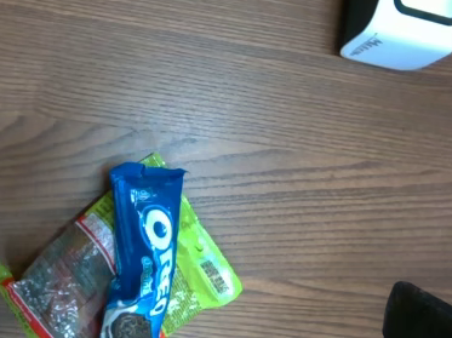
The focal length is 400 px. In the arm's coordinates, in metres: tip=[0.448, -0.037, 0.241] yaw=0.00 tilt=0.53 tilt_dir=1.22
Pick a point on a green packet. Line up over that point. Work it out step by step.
Green packet: pixel (55, 301)
Spot straight below the gripper: (116, 219)
Offset right in the image ≈ -0.044 m
Offset up in the image ≈ -0.062 m
Image right, in the arm's axes = (cos(yaw), sin(yaw)) = (cos(0.00), sin(0.00)) = (1.000, 0.000)
Image up, in the arm's axes = (-sin(yaw), cos(yaw)) = (0.000, 1.000)
Move = offset right × image right + offset up × image up = -0.044 × (1.000, 0.000) + (-0.062) × (0.000, 1.000) = (-0.044, -0.062) m
Target = tip + move = (0.448, -0.037) + (-0.044, -0.062) = (0.404, -0.099) m
Length of the move = √((-0.044)² + (-0.062)²) = 0.076 m
Lined up before moving (within 0.02 m)? 0.076 ≥ 0.02, so no
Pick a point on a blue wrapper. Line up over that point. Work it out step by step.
Blue wrapper: pixel (147, 187)
Spot straight below the gripper: (116, 219)
Offset right in the image ≈ 0.021 m
Offset up in the image ≈ 0.024 m
Image right, in the arm's axes = (cos(yaw), sin(yaw)) = (cos(0.00), sin(0.00)) = (1.000, 0.000)
Image up, in the arm's axes = (-sin(yaw), cos(yaw)) = (0.000, 1.000)
Move = offset right × image right + offset up × image up = 0.021 × (1.000, 0.000) + 0.024 × (0.000, 1.000) = (0.021, 0.024) m
Target = tip + move = (0.448, -0.037) + (0.021, 0.024) = (0.469, -0.013) m
Length of the move = √(0.021² + 0.024²) = 0.032 m
Lined up before moving (within 0.02 m)? 0.032 ≥ 0.02, so no
